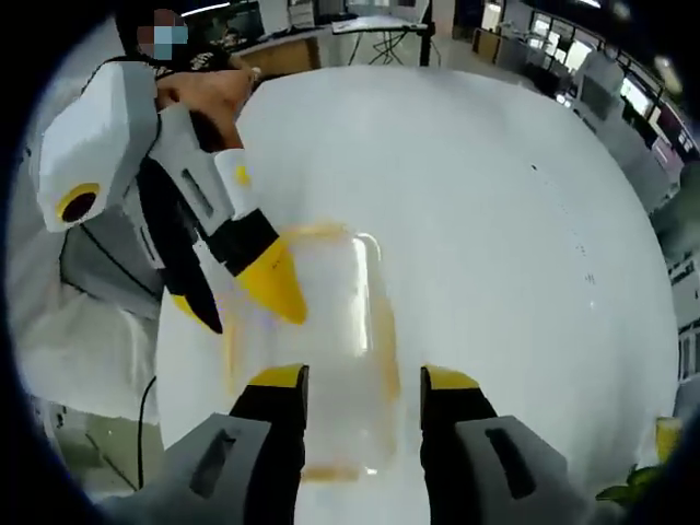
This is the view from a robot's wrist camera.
the container at (x=317, y=361) distance to camera: 8 in
pixel (x=456, y=308) camera distance: 8 in
pixel (x=305, y=363) z distance from camera: 8 in
pixel (x=303, y=213)-pixel (x=168, y=282) closer to camera: Pixel (x=168, y=282)
